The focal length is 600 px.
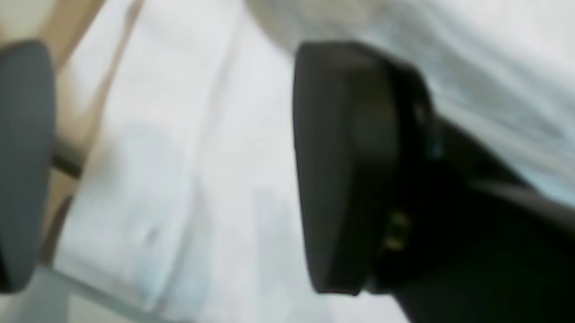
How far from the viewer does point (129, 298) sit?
16.1 cm

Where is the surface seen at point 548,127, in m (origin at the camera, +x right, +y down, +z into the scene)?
(0.085, -0.012, 0.214)

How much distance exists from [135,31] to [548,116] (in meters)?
0.139

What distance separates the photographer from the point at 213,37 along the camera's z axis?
0.186 m

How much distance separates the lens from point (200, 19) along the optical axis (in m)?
0.187

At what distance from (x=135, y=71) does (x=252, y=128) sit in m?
0.040

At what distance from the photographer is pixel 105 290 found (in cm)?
16.0

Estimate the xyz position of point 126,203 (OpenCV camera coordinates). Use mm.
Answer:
(-46, 12, 167)

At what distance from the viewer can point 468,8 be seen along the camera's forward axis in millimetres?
215

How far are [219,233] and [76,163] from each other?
0.046 metres

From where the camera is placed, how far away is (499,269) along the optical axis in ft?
0.253

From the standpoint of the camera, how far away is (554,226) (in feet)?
0.231

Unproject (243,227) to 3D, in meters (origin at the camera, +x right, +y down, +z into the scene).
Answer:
(-0.013, 0.019, 0.175)

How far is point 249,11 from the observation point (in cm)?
19.2

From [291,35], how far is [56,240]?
0.318 feet

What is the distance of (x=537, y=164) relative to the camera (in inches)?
8.26
